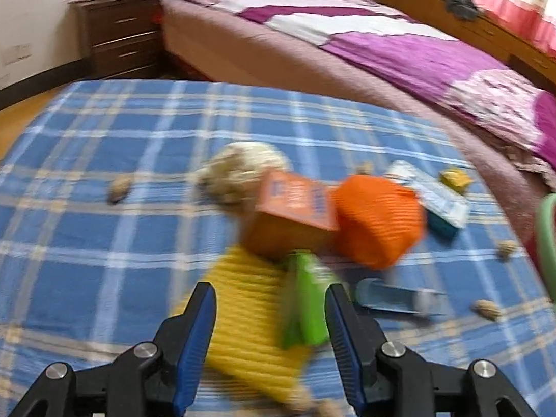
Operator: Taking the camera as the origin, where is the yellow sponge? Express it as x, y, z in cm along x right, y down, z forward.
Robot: (-1.5, 6.9, 15.1)
